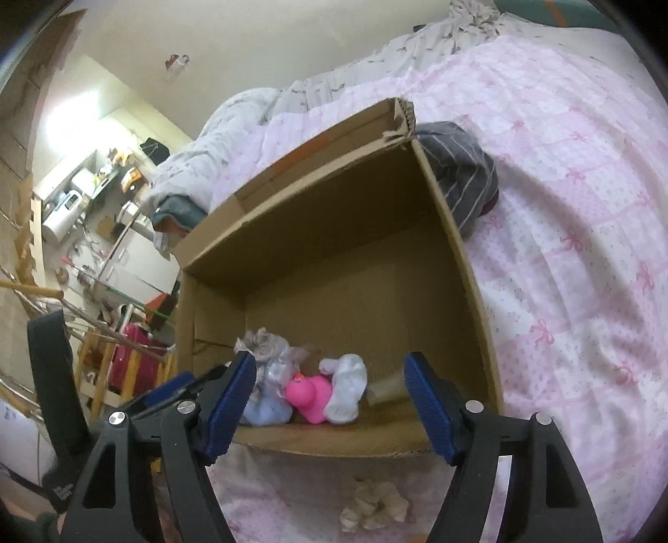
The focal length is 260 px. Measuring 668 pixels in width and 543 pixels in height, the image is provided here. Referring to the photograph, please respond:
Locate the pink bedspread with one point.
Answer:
(585,209)

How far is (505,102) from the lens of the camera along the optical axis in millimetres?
263

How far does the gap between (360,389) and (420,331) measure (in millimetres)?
70

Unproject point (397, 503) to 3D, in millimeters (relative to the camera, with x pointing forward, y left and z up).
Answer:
(131, -47, -151)

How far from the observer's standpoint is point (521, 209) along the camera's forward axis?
0.664ft

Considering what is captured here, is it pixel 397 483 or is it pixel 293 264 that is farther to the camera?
pixel 293 264

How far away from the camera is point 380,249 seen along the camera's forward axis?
0.25m

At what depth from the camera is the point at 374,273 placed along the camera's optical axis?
250 millimetres

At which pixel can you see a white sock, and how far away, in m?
[347, 391], 0.198 m

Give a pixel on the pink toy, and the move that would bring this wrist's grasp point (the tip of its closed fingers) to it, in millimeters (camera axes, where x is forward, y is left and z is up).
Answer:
[311, 395], offset (86, 19, -57)

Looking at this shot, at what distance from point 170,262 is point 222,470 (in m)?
2.75

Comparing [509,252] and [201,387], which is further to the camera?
[509,252]

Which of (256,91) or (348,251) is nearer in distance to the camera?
(348,251)

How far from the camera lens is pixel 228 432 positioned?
0.249 ft

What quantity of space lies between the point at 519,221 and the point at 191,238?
38.7 cm

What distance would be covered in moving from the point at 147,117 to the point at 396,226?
3.93m

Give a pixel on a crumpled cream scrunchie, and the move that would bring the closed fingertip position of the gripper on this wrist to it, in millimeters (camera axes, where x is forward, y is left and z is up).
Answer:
(374,506), offset (1, -28, -114)

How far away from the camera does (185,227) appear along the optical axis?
1.709 feet

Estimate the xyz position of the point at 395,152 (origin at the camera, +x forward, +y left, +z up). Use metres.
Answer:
(0.155, -0.044, 0.094)

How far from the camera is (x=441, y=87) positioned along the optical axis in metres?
0.39

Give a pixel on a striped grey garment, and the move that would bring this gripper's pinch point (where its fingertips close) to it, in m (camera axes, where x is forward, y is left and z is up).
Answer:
[464, 176], offset (0.072, -0.123, 0.143)

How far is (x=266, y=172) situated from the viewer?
14.18 inches
